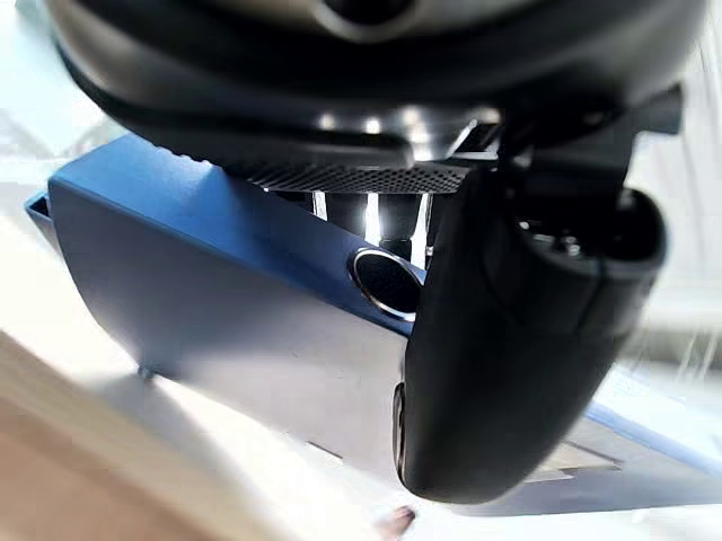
Question: Range to the surface at [606, 308]? Report lengths in centimetres. Use a full sentence.
Answer: The estimated depth of the surface at [606, 308] from the camera is 4.8 centimetres.

Question: Please tell me the depth of the surface at [438, 354] as seen from the camera. Report lengths in centimetres. Use a full sentence.
Answer: In this image, the depth of the surface at [438, 354] is roughly 6.1 centimetres.

Question: Tell me the distance from the camera to the surface at [507, 100]. Report lengths in centimetres. Use a full sentence.
Answer: The photo places the surface at [507, 100] at a depth of 4.7 centimetres.

Question: The surface at [51, 352] nearer to the lens than the surface at [132, 331]? Yes or no?
Answer: no

